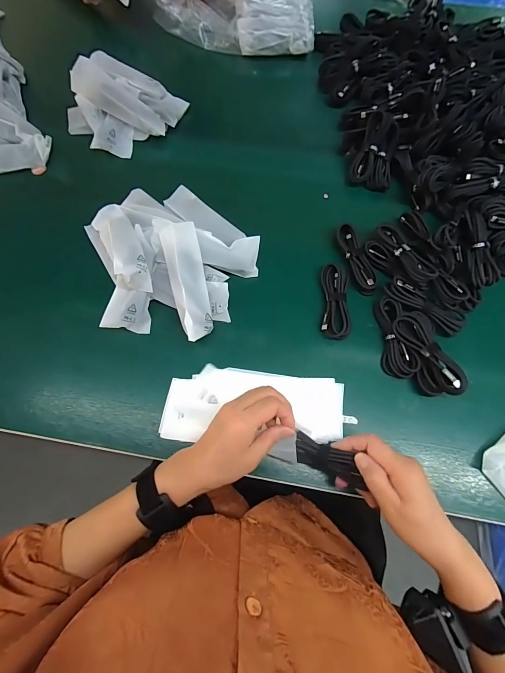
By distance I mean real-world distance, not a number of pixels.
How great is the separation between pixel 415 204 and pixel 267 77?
448mm

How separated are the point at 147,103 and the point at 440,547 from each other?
0.72 meters

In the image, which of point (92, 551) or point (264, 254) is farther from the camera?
point (264, 254)

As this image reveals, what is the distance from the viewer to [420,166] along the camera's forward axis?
0.50 m

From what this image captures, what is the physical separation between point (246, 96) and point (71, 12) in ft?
1.59

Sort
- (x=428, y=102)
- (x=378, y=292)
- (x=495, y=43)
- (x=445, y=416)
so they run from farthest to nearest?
(x=495, y=43)
(x=428, y=102)
(x=378, y=292)
(x=445, y=416)

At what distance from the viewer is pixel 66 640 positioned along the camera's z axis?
0.20m

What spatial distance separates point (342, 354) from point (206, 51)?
67.5cm

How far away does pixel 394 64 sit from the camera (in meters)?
0.58

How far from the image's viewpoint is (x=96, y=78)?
50.2 centimetres

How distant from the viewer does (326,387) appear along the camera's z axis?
403 mm

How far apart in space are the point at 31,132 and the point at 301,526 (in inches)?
28.19

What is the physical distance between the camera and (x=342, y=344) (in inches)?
16.76

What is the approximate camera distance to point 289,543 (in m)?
0.28

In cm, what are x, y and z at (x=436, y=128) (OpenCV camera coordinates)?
(30.4, -34.4, 51.6)

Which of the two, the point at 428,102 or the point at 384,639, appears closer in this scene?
the point at 384,639

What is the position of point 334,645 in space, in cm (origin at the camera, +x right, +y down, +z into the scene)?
(5.4, 20.5, 20.7)

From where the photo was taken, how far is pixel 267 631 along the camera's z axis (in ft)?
0.65

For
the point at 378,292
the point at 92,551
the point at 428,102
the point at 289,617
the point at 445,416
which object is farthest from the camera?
the point at 428,102

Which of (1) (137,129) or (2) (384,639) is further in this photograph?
(1) (137,129)

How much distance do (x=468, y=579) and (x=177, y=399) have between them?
1.110ft

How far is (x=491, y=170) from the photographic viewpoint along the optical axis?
46.6 cm

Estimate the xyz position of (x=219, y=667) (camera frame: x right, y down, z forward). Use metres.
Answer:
(-0.019, 0.189, 0.179)
